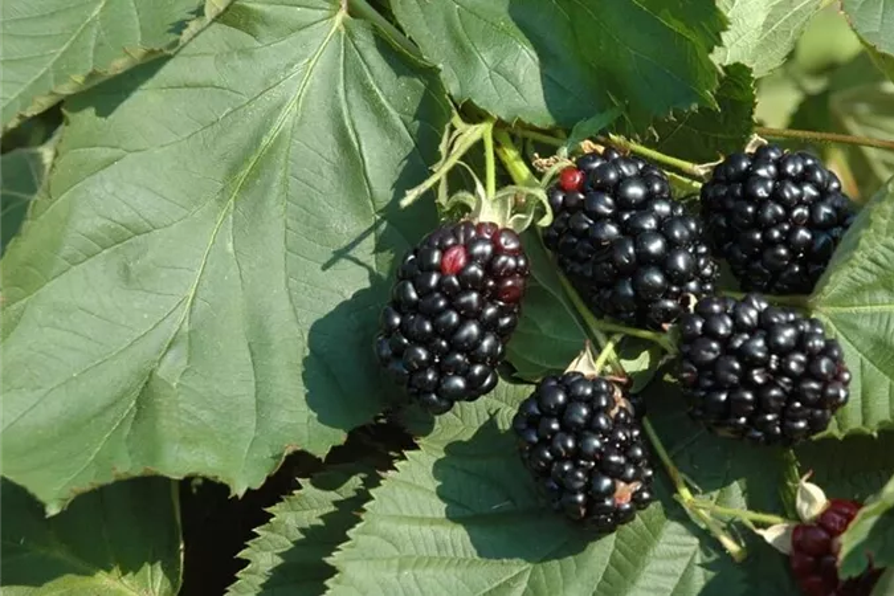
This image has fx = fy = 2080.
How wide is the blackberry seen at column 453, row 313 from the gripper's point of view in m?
0.017m.
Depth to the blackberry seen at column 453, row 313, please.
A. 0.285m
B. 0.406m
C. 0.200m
A.
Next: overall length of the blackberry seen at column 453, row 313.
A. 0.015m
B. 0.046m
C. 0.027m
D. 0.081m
C.
